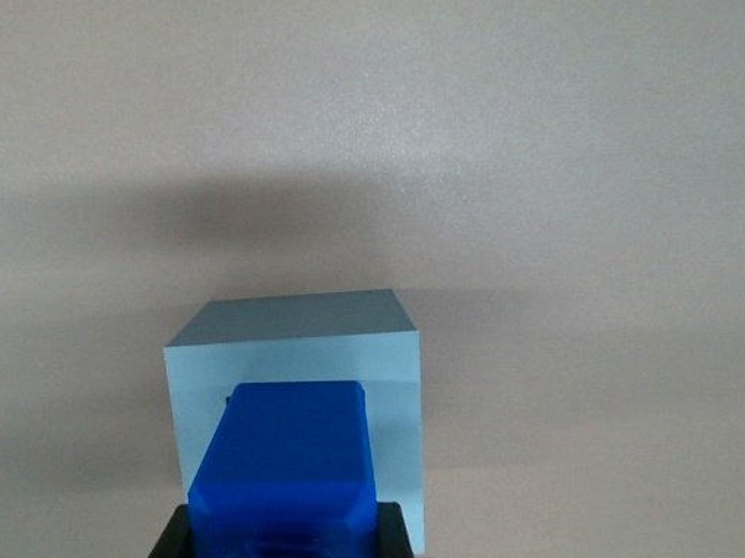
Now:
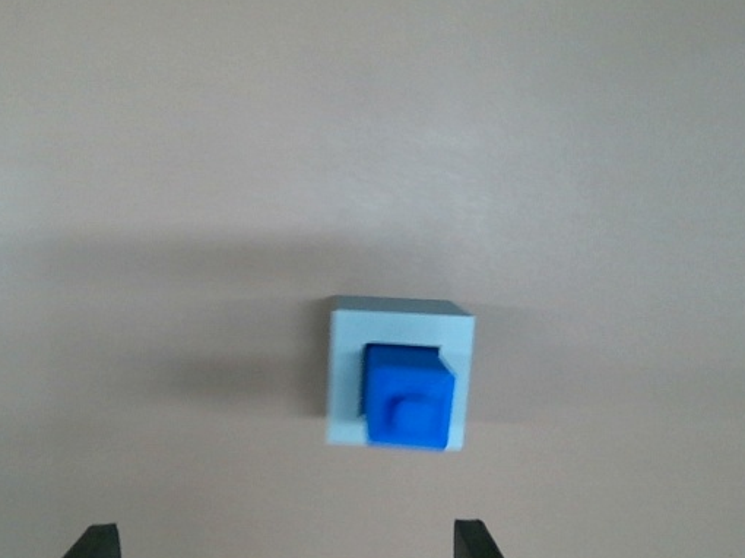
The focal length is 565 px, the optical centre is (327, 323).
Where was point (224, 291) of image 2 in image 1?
[30, 306]
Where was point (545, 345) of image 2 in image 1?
[547, 342]
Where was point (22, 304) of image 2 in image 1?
out of view
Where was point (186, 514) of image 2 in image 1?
out of view
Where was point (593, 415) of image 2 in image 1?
[626, 438]
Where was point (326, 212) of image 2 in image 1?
[170, 162]
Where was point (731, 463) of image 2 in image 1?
out of view
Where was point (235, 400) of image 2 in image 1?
[81, 467]
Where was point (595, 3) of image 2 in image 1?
out of view
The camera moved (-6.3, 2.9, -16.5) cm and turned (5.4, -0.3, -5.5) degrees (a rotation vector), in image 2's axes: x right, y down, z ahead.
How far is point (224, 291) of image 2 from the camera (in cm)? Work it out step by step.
In image 1: (30, 306)
Lens distortion: small
With the camera's turn undone = (30, 306) rotated by (-5.4, 0.3, 5.5) degrees = (34, 331)
Shift in x = 34 - 224 = -190 px
Pixels from centre = 34 - 327 = -293 px
Depth = (focal length · move right - pixels from centre · move ahead) / shift = (565 · (-6.3) - (-293) · (-16.5)) / (-190) = (-3559.5 - 4834.5) / (-190) = -8394 / (-190) = 44.2 cm
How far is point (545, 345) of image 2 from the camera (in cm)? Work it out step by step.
In image 1: (547, 342)
Lens distortion: small
With the camera's turn undone = (547, 342) rotated by (-5.4, 0.3, 5.5) degrees = (547, 417)
Shift in y = 417 - 345 = 72 px
Pixels from centre = 417 - 323 = 94 px
Depth = (focal length · move down - pixels from centre · move ahead) / shift = (565 · 2.9 - 94 · (-16.5)) / 72 = (1638.5 - (-1551)) / 72 = 3189.5 / 72 = 44.3 cm
